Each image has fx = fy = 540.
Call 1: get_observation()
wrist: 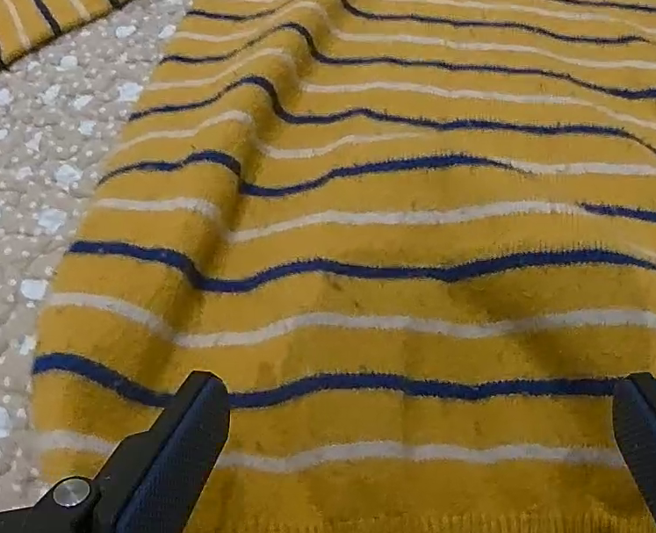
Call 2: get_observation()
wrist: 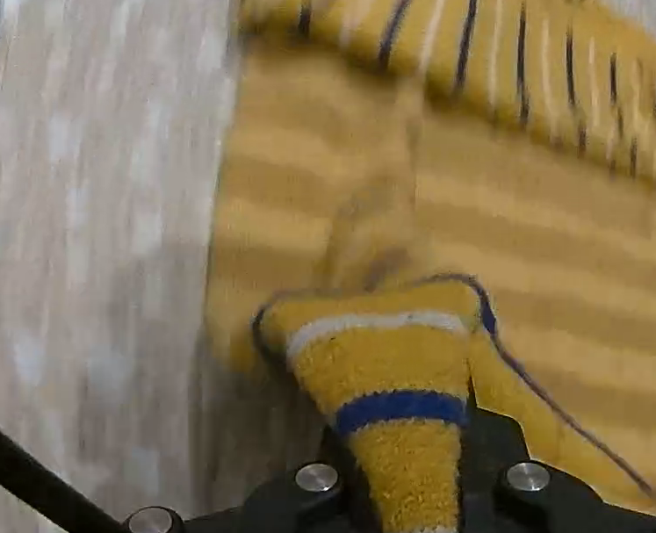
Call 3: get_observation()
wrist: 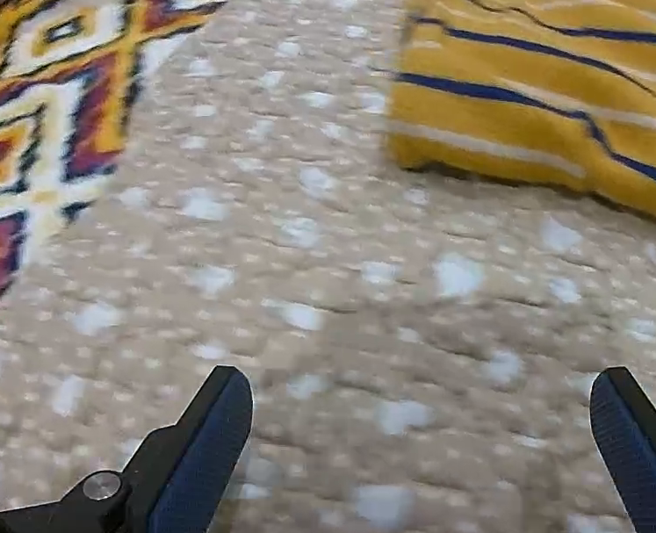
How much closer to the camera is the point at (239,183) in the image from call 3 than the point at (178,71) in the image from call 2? 3.9 cm.
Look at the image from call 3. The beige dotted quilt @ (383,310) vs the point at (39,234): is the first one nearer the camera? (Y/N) Y.
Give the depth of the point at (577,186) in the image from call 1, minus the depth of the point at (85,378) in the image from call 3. 3.2 cm.
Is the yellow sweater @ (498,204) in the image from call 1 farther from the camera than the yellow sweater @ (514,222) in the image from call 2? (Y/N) N.
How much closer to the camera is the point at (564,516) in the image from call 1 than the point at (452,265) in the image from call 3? 5.9 cm.
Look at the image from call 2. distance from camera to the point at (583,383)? 21.1 cm.
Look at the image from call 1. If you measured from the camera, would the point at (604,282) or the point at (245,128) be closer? The point at (604,282).
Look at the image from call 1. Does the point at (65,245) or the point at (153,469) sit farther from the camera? The point at (65,245).
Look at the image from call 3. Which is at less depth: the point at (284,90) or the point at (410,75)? The point at (410,75).
